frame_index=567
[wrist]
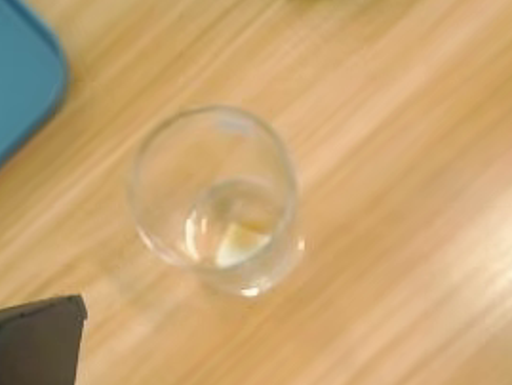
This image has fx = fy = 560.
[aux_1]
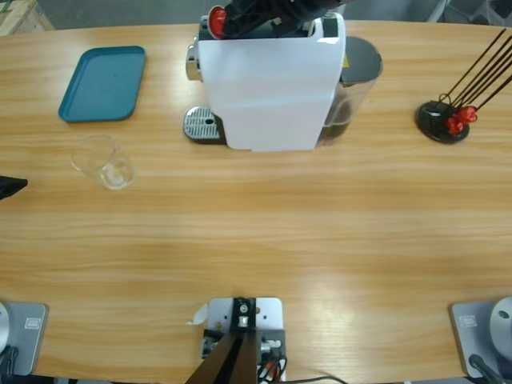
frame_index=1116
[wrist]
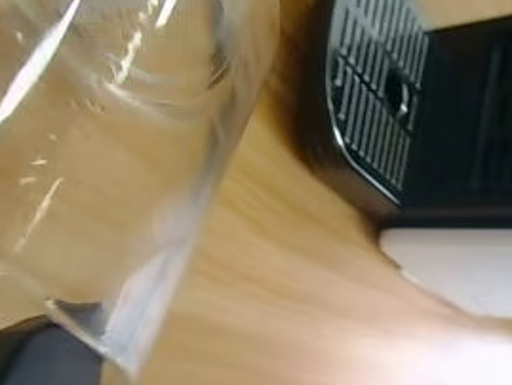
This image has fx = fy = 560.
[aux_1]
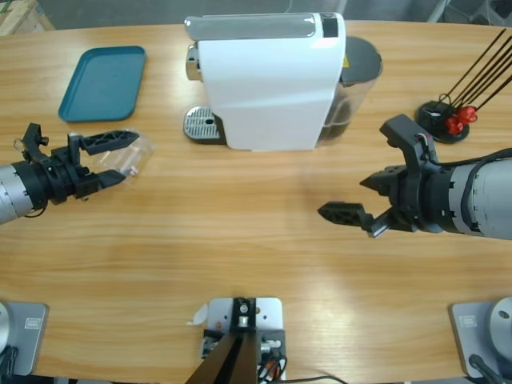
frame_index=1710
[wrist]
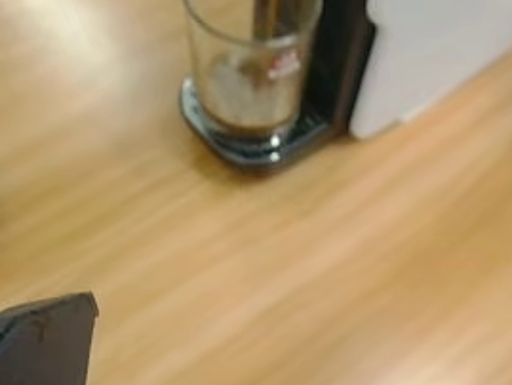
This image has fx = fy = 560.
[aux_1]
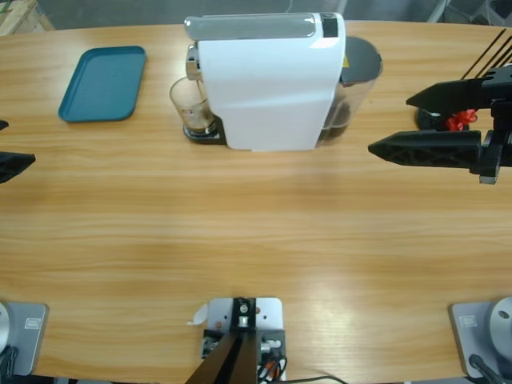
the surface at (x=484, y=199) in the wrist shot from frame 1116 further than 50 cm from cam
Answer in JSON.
{"answer": false}
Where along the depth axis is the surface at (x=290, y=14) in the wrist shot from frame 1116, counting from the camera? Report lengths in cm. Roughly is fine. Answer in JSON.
{"answer_cm": 23}
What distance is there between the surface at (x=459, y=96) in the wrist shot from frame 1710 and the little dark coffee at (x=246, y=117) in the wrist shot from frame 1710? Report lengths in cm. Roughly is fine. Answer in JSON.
{"answer_cm": 19}
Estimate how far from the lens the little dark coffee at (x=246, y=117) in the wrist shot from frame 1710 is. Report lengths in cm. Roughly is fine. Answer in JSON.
{"answer_cm": 35}
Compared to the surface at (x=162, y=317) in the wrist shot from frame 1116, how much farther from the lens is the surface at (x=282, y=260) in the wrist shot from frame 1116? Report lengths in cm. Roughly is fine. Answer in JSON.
{"answer_cm": 5}
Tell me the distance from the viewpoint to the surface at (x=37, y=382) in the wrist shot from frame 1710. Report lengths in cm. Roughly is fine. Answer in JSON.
{"answer_cm": 10}
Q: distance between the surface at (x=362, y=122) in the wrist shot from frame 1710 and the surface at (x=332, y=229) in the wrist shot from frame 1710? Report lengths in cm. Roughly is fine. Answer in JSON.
{"answer_cm": 8}
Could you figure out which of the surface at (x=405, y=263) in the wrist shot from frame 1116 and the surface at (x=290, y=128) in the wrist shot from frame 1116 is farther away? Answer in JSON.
{"answer": "surface at (x=405, y=263) in the wrist shot from frame 1116"}
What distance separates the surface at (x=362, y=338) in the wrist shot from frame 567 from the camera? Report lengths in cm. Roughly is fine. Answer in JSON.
{"answer_cm": 29}
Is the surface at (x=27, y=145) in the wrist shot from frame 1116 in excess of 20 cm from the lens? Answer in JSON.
{"answer": false}
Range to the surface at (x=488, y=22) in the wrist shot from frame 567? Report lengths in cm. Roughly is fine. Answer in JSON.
{"answer_cm": 34}
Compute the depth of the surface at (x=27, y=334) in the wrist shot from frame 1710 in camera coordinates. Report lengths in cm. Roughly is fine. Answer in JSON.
{"answer_cm": 10}
